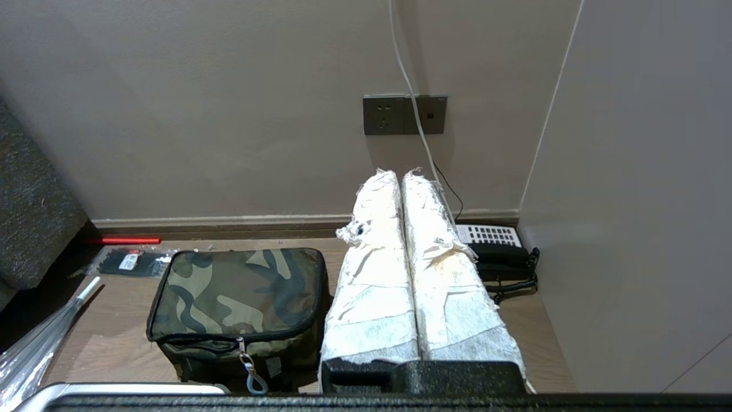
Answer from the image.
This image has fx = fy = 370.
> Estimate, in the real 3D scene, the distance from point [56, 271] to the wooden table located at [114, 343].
approximately 321 millimeters
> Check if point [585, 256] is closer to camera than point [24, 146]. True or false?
true
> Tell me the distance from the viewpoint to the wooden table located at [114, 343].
approximately 830 millimeters
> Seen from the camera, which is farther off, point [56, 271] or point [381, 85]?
point [56, 271]
